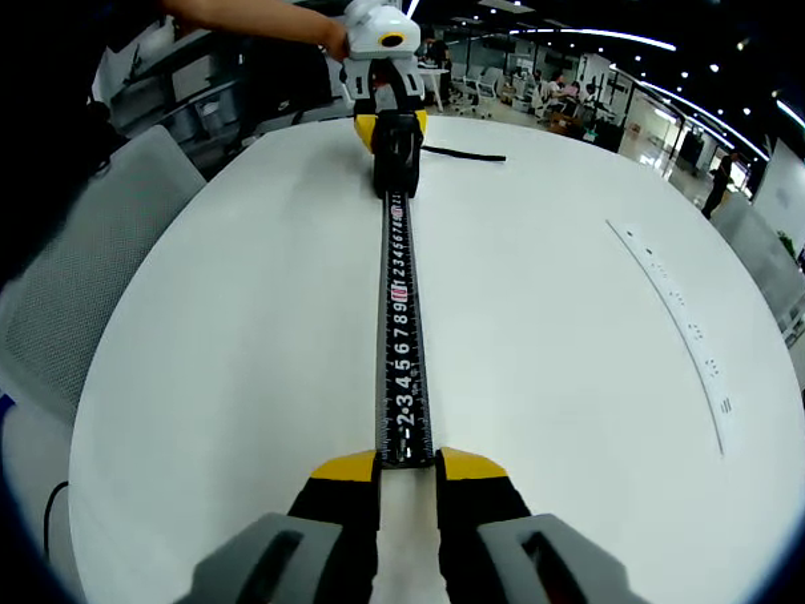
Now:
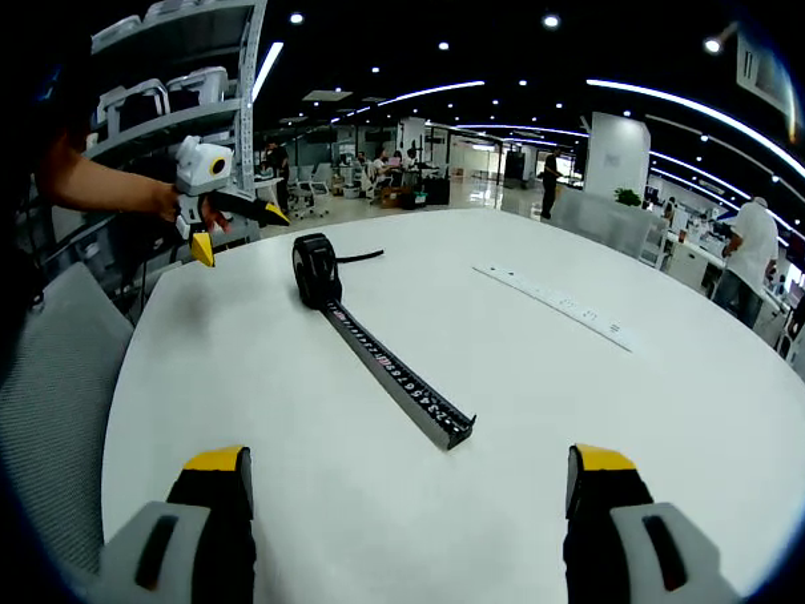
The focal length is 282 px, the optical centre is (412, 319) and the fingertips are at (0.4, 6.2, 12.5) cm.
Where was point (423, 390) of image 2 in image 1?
[412, 345]
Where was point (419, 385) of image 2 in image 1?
[414, 336]
